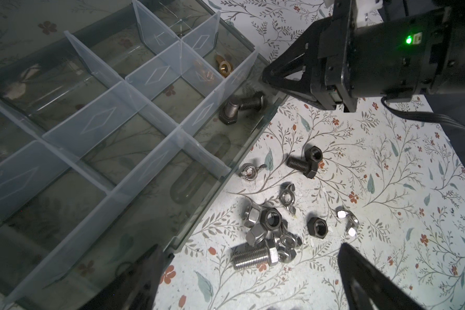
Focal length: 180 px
**Question:** Of the two ends of the x-interval covering the brass wing nut at (x=224, y=67) and the black nut at (x=313, y=153), which, left or right, is set by the brass wing nut at (x=224, y=67)?
**Answer:** left

**Question:** From the camera's view, which side of the black screw at (x=300, y=165) faces away from the brass wing nut at (x=224, y=67), left or right, so a sideways reach there won't hit the brass wing nut at (x=224, y=67)?
**Answer:** right

**Question:** Hooking the black nut at (x=313, y=153) and towing it rightward across the picture would take it which way, toward the centre or away from the centre?
**Answer:** away from the centre

